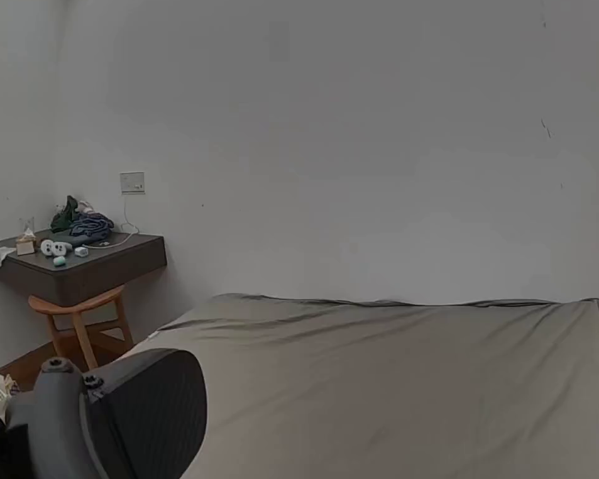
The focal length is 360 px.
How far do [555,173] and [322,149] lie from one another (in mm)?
852

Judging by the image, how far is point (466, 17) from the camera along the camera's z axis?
0.972 m

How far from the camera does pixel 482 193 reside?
1.103 metres

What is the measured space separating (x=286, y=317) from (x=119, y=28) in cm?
162.9

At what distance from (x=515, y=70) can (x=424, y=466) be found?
1.198 meters

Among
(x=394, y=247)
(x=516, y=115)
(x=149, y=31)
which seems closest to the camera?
(x=516, y=115)

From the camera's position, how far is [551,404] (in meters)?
0.610

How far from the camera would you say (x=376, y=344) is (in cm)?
104.5

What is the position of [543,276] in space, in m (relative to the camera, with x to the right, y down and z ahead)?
(0.867, 0.167, 1.086)

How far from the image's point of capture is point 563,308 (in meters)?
1.011

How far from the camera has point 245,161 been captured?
1.408m

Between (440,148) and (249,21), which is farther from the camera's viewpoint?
(249,21)

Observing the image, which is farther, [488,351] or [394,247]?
[394,247]

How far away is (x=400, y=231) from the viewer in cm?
124.3

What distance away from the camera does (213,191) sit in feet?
4.907

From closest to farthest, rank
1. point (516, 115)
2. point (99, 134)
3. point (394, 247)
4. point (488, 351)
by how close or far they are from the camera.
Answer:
point (488, 351) → point (516, 115) → point (394, 247) → point (99, 134)

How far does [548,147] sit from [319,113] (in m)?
0.838

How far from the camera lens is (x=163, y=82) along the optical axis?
4.883ft

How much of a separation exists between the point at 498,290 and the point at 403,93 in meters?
0.800

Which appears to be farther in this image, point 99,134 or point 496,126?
point 99,134

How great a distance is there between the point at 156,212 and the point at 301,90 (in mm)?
887

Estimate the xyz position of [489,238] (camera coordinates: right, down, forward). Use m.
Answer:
(0.658, 0.010, 1.130)

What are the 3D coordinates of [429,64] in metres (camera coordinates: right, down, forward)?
(0.425, -0.603, 1.064)
